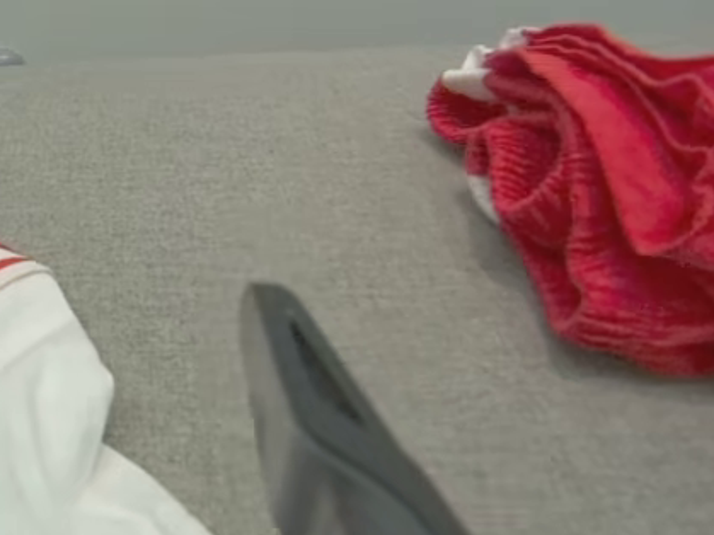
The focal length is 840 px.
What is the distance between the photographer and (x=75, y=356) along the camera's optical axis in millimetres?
183

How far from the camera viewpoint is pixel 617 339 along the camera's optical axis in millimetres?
217

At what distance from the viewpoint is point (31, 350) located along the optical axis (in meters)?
0.183

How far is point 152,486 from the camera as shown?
0.554 feet

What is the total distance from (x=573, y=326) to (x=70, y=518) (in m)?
0.123

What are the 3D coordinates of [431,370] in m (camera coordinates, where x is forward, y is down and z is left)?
(0.219, 0.025, -0.017)

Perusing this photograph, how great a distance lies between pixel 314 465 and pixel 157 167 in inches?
8.47

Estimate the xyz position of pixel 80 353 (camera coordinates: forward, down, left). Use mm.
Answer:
(185, 20, 62)

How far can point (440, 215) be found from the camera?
275mm

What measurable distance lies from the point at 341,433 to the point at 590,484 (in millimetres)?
127

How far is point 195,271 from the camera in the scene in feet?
0.777

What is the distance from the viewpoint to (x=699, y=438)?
217mm

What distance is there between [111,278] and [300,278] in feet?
0.173

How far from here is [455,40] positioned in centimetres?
71.2

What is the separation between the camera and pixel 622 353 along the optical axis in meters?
0.224

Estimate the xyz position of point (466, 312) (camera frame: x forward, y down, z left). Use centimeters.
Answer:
(23.8, 1.2, -2.7)
